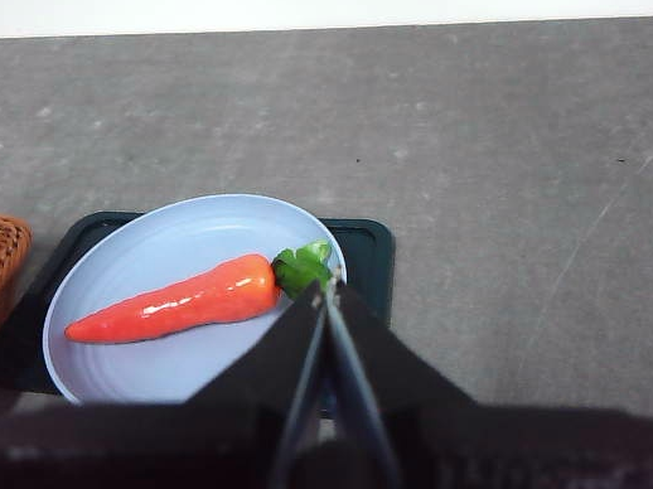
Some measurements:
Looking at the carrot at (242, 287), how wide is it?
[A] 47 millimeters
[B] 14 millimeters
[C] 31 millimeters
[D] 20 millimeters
C

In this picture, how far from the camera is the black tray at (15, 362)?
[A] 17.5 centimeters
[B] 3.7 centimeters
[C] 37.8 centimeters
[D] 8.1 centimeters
C

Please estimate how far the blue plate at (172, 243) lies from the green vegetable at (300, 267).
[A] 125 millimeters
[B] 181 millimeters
A

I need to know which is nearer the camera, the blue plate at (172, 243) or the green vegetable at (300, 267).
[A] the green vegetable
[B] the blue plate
A

